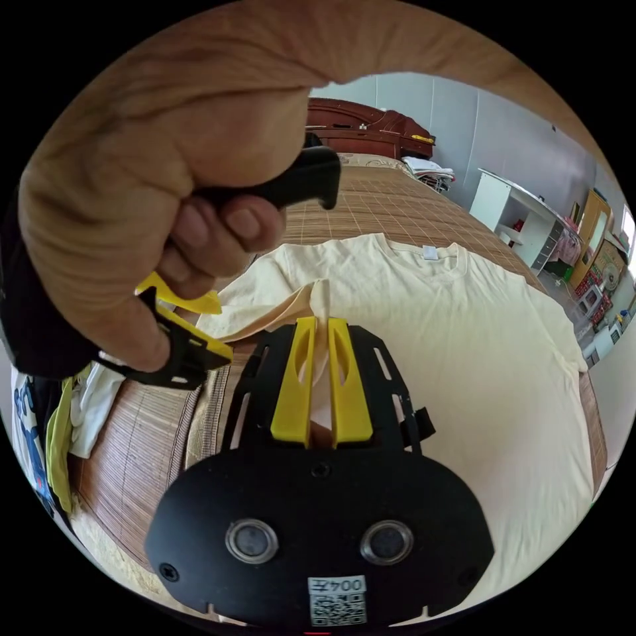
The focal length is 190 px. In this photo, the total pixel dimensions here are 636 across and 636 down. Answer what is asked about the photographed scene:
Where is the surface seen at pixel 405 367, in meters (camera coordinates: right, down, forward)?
(0.100, 0.049, 0.200)

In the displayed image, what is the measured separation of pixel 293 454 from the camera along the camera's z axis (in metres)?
0.05

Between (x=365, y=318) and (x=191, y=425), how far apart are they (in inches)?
9.81

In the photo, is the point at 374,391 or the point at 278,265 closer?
the point at 374,391

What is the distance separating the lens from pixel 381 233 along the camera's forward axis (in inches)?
14.27

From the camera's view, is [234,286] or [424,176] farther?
[424,176]

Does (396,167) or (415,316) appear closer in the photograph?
(415,316)

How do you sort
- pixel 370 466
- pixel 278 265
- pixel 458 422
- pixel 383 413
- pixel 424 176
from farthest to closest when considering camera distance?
pixel 424 176
pixel 278 265
pixel 458 422
pixel 383 413
pixel 370 466

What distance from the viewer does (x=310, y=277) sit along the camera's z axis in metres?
0.28

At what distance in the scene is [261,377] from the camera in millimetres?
81

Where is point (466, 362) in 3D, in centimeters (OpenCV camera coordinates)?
(19.3, 4.8, 20.0)

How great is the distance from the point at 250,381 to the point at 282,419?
0.082 feet

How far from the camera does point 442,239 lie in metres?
0.40

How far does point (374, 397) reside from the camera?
0.07 metres

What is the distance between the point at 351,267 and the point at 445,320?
0.571ft

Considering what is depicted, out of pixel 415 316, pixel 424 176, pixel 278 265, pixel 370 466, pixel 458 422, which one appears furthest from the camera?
pixel 424 176

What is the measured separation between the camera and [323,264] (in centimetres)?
30.7

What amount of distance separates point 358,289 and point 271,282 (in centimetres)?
12.9

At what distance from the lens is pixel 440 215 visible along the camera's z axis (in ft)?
1.72

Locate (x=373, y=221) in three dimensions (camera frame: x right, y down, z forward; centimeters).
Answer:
(14.3, -27.7, 44.4)

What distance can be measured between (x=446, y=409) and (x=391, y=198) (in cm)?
74.9

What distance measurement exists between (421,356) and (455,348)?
5.9cm

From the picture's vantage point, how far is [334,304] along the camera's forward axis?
0.832 feet
